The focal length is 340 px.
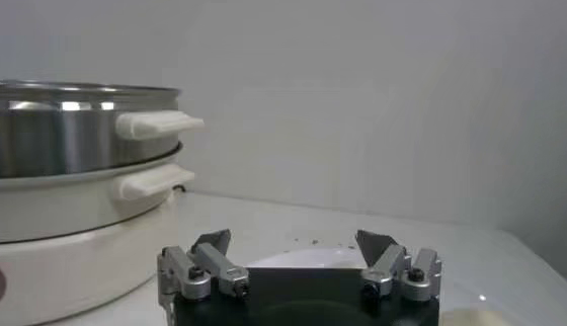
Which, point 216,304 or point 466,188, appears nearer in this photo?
point 216,304

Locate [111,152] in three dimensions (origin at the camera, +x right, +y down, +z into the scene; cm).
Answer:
(-15.6, -1.0, 30.1)

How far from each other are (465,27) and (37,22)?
0.858m

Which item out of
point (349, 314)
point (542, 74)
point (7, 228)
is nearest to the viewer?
point (349, 314)

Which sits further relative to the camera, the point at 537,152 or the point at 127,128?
the point at 537,152

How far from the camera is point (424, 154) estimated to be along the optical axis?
58.5cm

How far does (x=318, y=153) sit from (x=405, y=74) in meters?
0.202

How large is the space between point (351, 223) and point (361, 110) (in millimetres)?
199

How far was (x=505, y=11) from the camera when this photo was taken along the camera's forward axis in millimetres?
514

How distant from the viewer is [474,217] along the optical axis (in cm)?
58.8

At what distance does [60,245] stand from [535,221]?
681mm

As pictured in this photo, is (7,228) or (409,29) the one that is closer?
(7,228)

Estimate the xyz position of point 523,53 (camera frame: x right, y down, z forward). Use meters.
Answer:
(0.373, -0.170, 0.520)

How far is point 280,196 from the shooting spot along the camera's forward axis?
26.11 inches

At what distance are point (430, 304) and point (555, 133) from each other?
0.546 metres

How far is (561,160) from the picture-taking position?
540 millimetres

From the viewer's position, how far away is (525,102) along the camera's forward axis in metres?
0.534

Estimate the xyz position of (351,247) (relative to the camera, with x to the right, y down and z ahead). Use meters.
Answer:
(0.100, 0.124, 0.495)

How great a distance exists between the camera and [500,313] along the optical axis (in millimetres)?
370

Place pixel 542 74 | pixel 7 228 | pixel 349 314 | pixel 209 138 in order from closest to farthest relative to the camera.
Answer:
pixel 349 314 → pixel 7 228 → pixel 542 74 → pixel 209 138

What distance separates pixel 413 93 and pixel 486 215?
0.246 m

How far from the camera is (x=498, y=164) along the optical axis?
56.2 cm

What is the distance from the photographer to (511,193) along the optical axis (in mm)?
567
